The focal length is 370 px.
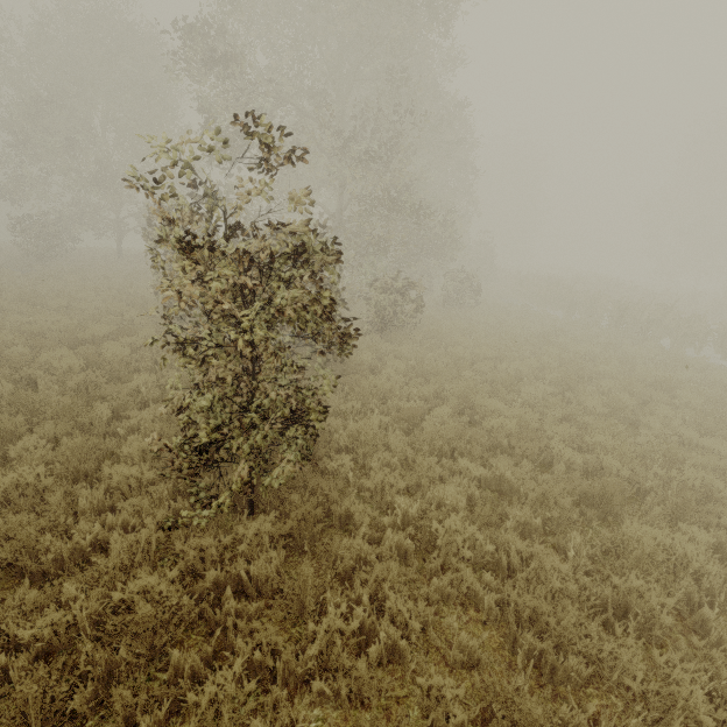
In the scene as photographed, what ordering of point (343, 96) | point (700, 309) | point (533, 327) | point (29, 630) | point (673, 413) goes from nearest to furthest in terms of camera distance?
point (29, 630), point (673, 413), point (533, 327), point (343, 96), point (700, 309)

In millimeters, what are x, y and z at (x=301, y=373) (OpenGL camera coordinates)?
(-922, -145, -5500)

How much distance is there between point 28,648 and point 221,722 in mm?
1869

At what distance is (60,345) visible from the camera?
9.85m

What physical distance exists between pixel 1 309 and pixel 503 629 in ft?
54.4

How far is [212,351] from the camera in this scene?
3752 millimetres

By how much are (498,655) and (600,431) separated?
4.87 meters

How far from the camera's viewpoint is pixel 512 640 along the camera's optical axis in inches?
144

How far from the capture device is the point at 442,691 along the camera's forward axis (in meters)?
3.00

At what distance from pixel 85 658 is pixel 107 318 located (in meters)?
11.3

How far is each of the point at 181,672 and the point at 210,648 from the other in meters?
0.25

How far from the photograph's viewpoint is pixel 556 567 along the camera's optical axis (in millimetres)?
4070

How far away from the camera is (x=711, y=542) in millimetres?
4820

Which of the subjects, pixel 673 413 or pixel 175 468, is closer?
pixel 175 468

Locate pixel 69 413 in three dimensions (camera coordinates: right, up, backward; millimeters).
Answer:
(-4921, -826, -6193)

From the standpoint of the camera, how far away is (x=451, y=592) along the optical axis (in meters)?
4.04

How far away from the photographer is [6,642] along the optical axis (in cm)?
315

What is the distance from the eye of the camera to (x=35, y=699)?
8.58 feet

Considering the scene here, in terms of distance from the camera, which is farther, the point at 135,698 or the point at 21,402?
the point at 21,402

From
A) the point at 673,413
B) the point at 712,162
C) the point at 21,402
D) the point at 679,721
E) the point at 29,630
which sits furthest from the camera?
the point at 712,162

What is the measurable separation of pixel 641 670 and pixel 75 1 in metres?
31.4

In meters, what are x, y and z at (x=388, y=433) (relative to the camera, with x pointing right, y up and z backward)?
(0.45, -1.26, -6.69)

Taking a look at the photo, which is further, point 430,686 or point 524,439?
point 524,439
